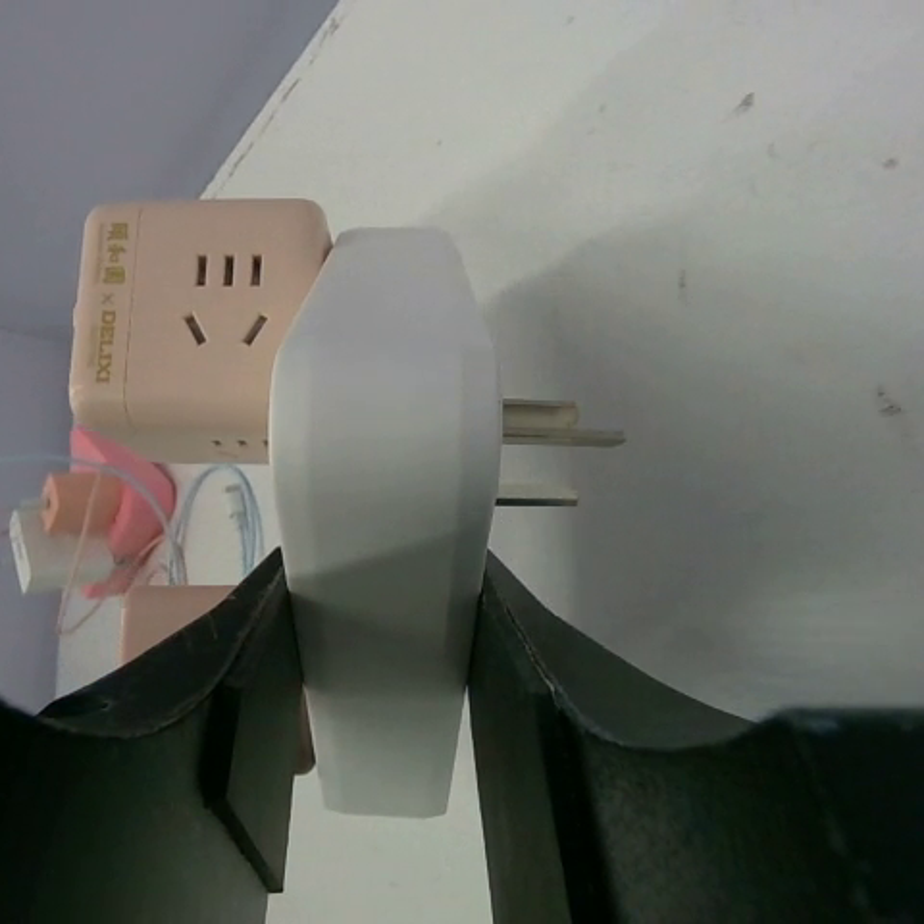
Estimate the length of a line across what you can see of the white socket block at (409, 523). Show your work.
Physical size ~ 2.9 cm
Endpoints: (282, 523), (489, 523)
Size in the image = 489 - 282 = 207 px
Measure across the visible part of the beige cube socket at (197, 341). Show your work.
Physical size ~ 6.1 cm
Endpoints: (190, 461), (207, 201)
Size in the image = sqrt((207 - 190)**2 + (461 - 201)**2) = 261 px
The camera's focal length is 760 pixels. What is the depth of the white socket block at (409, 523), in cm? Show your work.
Distance = focal length * physical size / size in the image = 760 * 2.9 / 207 = 10.6 cm
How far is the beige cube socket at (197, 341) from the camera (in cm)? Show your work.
Distance = focal length * physical size / size in the image = 760 * 6.1 / 261 = 17.8 cm
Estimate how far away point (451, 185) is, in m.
0.273
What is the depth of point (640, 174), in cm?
19.9
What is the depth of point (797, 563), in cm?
15.4
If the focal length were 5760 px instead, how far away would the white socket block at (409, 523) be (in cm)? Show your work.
Distance = focal length * physical size / size in the image = 5760 * 2.9 / 207 = 80.7 cm
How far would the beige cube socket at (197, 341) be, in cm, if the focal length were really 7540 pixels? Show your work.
Distance = focal length * physical size / size in the image = 7540 * 6.1 / 261 = 176.2 cm
